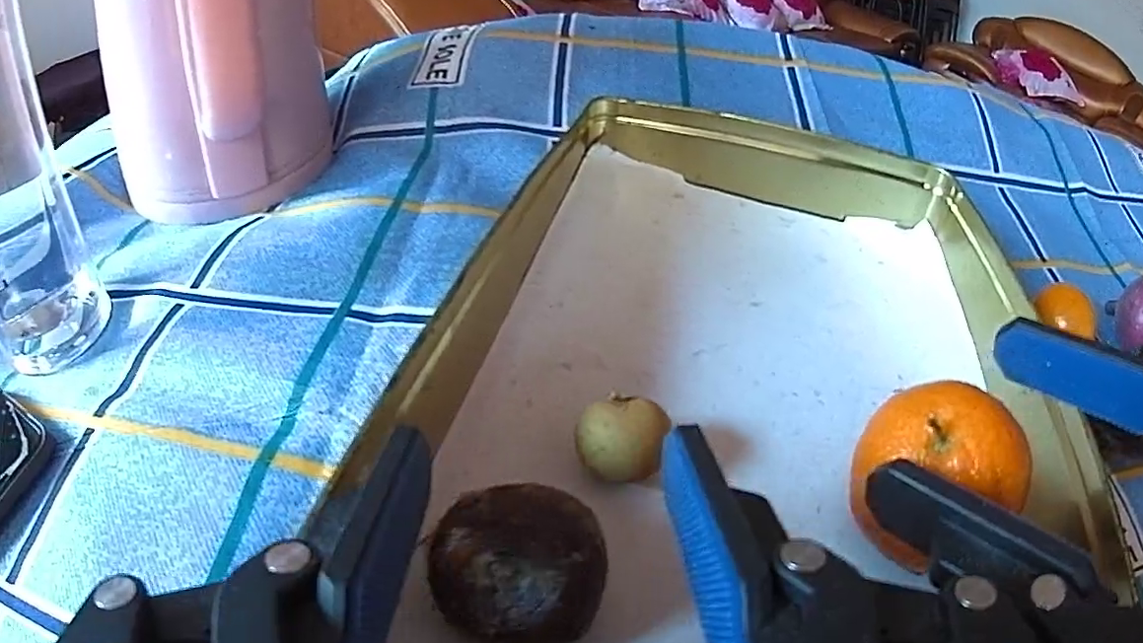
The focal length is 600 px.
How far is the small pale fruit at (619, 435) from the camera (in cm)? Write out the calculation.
Actual size ≈ 2.4 cm
Edges: (606, 481), (632, 396)
Size in the image = √((632 − 606)² + (481 − 396)²) = 89 px
Depth = focal length × actual size / size in the image = 600 × 2.4 / 89 = 16.2 cm
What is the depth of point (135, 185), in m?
0.281
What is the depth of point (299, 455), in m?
0.173
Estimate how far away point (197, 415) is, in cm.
18.1
